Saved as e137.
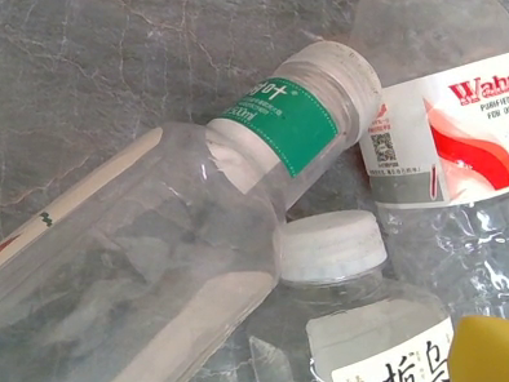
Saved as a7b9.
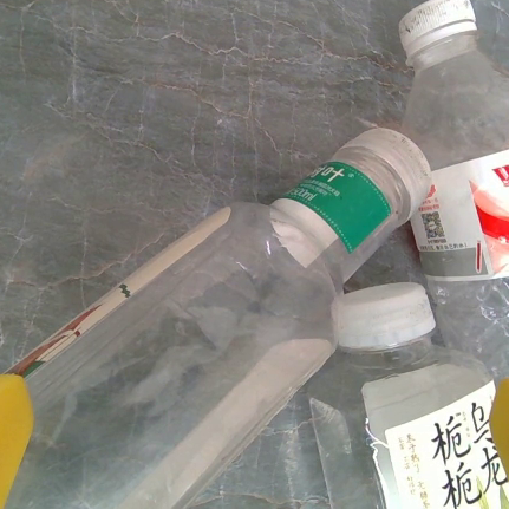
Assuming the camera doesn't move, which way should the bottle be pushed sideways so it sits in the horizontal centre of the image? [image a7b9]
Right.
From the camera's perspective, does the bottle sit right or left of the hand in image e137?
Left.
